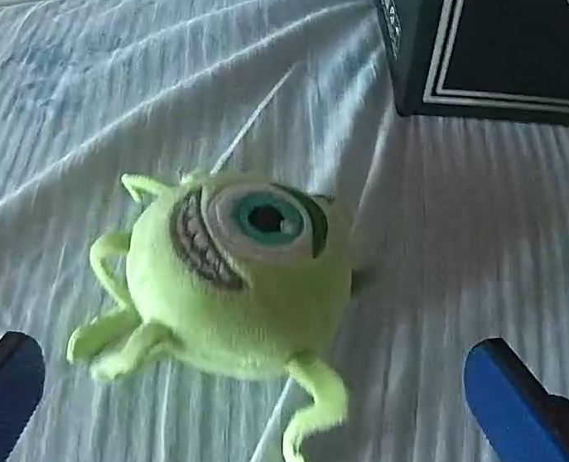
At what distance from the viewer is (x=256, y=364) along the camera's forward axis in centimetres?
13.4

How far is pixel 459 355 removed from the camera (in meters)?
0.170

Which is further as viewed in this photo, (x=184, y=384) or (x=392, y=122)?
(x=392, y=122)

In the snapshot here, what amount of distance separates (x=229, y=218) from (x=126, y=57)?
16.2 cm

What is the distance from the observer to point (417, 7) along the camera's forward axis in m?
0.184

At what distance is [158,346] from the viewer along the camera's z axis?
0.445ft

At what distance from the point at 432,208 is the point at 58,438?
167mm

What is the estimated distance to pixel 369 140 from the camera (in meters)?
0.220

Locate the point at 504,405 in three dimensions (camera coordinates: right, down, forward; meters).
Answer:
(0.045, 0.036, 0.094)

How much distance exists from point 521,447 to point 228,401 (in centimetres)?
10.1

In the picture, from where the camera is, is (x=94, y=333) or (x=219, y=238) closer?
(x=219, y=238)

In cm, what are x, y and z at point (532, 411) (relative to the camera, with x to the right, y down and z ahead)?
(4.7, 3.4, 8.3)

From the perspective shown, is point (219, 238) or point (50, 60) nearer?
point (219, 238)

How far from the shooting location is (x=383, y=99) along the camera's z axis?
0.234 metres

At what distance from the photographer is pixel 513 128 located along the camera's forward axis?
227mm

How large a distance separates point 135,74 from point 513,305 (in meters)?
0.208

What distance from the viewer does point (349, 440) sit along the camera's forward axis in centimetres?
15.5
